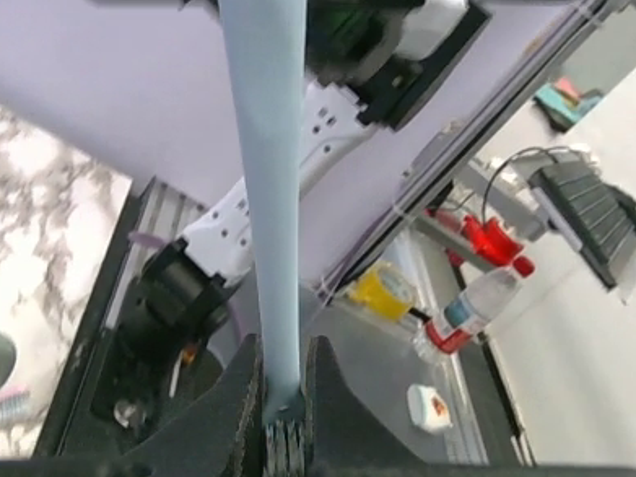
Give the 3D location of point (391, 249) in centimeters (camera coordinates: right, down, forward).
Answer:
(14.4, 2.3, 126.1)

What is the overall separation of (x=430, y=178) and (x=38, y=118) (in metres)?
0.525

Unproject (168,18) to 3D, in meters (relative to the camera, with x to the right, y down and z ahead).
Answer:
(-0.179, -0.262, 0.774)

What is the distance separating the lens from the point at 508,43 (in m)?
0.791

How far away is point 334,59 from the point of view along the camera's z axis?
28.5cm

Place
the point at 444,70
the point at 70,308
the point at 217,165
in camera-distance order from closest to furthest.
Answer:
the point at 444,70 → the point at 70,308 → the point at 217,165

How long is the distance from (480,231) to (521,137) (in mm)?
2362

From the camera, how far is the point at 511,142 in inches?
148.41

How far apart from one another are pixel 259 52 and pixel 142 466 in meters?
0.051

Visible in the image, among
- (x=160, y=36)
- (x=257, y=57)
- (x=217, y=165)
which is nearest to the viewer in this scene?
(x=257, y=57)

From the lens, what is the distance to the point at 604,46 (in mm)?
3535

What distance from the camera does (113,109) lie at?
838 mm

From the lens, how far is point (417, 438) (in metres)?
0.854

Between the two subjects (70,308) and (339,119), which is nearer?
(339,119)

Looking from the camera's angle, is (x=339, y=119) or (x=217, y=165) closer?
(x=339, y=119)

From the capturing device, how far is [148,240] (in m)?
0.798

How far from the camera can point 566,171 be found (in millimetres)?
770

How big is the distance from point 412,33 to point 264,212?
1.305ft

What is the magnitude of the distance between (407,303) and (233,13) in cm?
99.0

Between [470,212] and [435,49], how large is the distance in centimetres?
124.3

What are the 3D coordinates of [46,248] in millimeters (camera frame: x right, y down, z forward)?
(-291, 11, 681)

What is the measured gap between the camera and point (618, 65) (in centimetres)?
338.6
